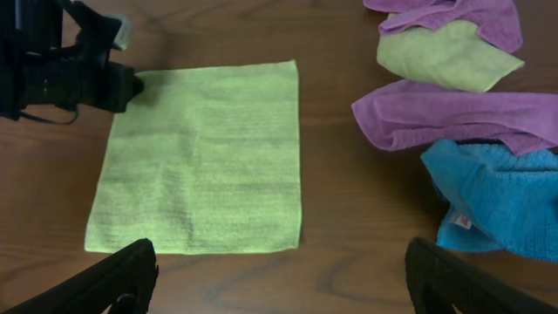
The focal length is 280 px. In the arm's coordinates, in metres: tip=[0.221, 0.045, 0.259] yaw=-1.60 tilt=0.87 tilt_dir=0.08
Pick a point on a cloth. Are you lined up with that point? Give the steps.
Cloth: at (198, 187)
Going straight down, the gripper lands at: (305, 278)
Offset right in the picture ≈ -0.146 m
Offset up in the picture ≈ 0.117 m
Picture right, in the arm's axes = (cos(yaw), sin(yaw)) = (cos(-1.60), sin(-1.60)) = (-0.029, -1.000)
Picture up, in the arm's axes = (-sin(yaw), cos(yaw)) = (1.000, -0.029)
Move = offset right × picture right + offset up × picture up = -0.146 × (-0.029, -1.000) + 0.117 × (1.000, -0.029) = (0.121, 0.143) m
Goal = tip + move = (0.221, 0.045) + (0.121, 0.143) = (0.342, 0.188) m
Distance to move = √(0.121² + 0.143²) = 0.187 m
Lined up (within 0.02 m)? 0.187 ≥ 0.02, so no
